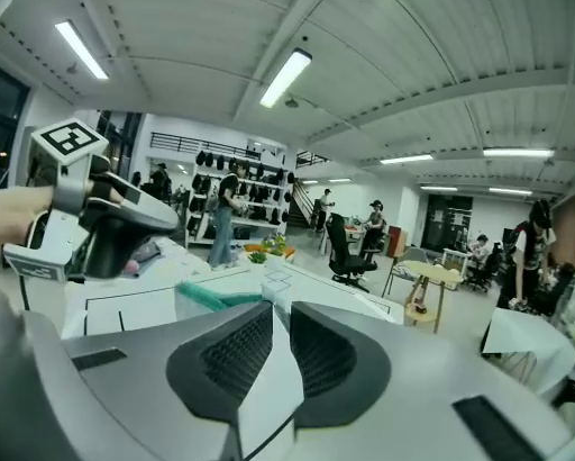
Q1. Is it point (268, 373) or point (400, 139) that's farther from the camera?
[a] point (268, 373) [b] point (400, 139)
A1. b

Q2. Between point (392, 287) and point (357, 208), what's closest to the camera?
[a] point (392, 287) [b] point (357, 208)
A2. a

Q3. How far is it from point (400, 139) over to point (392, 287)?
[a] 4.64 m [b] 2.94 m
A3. b

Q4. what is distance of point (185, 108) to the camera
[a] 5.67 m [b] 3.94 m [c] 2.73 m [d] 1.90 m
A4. c

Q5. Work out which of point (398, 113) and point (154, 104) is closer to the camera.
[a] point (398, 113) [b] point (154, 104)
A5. a

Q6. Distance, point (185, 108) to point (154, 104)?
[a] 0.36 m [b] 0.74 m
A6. b

